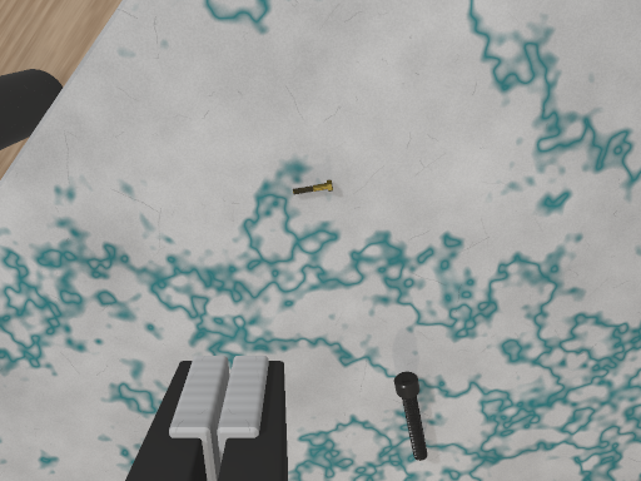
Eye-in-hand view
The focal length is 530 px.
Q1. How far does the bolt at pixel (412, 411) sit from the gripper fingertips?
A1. 8 inches

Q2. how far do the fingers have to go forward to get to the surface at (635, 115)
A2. 6 inches

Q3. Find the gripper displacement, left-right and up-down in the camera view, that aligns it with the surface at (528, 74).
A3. 4 inches right and 1 inch up

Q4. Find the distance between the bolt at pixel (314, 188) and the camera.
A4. 9 inches

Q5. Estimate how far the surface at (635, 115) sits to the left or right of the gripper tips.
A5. 6 inches right

